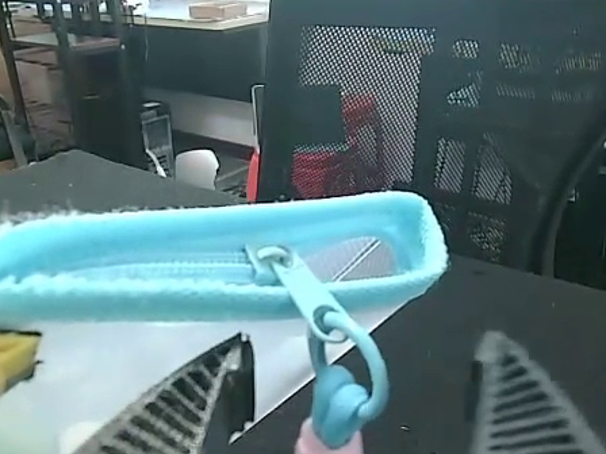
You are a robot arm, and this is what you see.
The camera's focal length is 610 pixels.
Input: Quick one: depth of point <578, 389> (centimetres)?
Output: Point <578, 389> sits about 33.4 centimetres away.
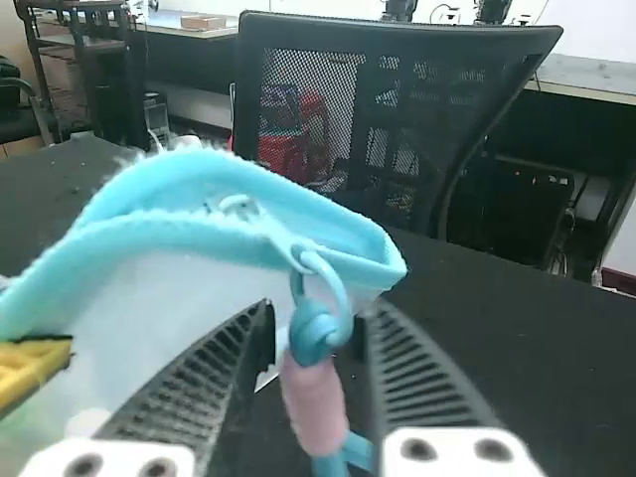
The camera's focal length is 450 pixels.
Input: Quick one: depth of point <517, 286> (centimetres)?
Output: Point <517, 286> sits about 38.8 centimetres away.
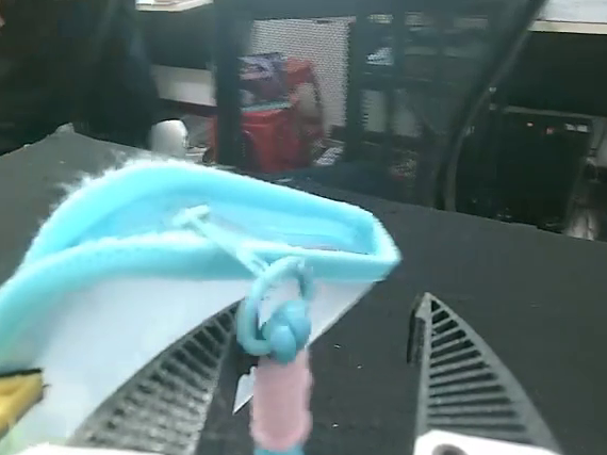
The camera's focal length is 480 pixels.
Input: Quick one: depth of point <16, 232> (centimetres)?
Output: Point <16, 232> sits about 45.6 centimetres away.
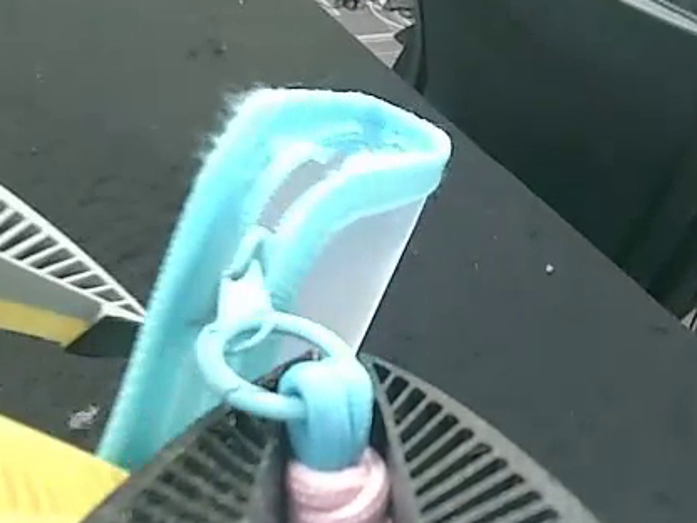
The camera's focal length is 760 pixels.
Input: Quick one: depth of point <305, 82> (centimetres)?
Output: Point <305, 82> sits about 55.7 centimetres away.
